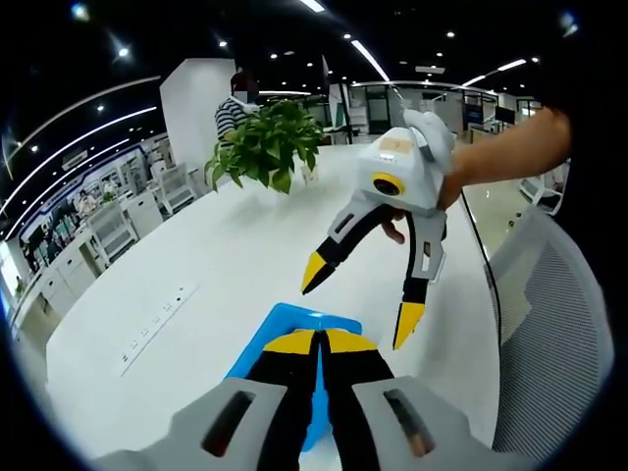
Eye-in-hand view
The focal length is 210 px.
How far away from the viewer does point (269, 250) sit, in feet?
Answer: 1.6 feet
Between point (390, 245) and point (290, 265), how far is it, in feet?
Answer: 0.7 feet
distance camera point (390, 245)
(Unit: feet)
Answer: 1.4 feet
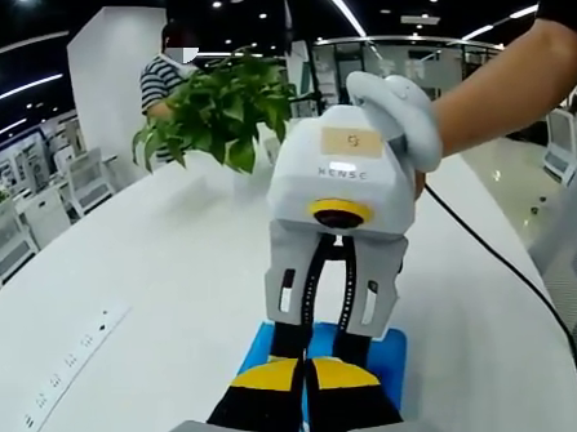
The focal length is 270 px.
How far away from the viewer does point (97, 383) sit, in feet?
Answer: 0.7 feet
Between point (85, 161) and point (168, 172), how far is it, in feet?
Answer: 6.1 feet
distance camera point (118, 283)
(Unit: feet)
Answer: 1.3 feet
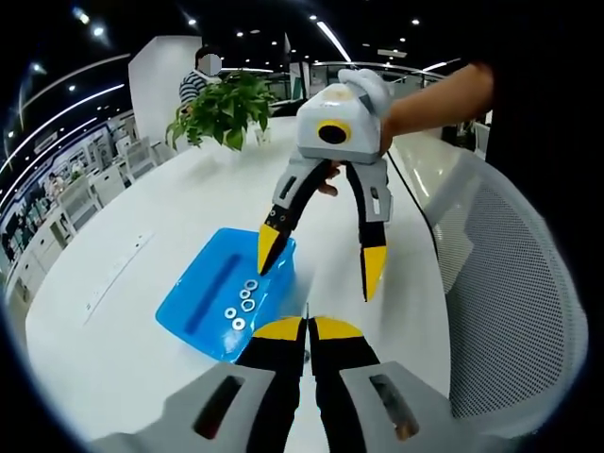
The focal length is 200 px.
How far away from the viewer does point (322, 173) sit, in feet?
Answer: 0.6 feet
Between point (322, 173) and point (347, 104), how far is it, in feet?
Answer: 0.3 feet
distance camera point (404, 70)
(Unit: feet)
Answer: 13.0 feet
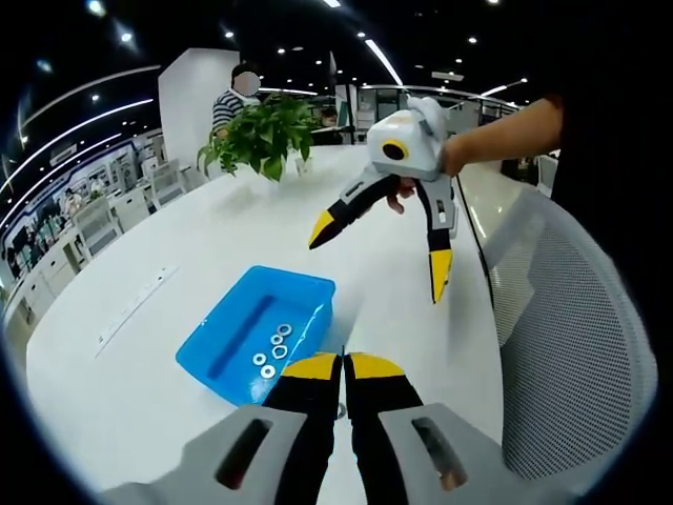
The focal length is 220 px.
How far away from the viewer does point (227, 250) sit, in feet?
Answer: 1.4 feet
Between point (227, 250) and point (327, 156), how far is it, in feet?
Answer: 3.4 feet
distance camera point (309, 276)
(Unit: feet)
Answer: 0.9 feet
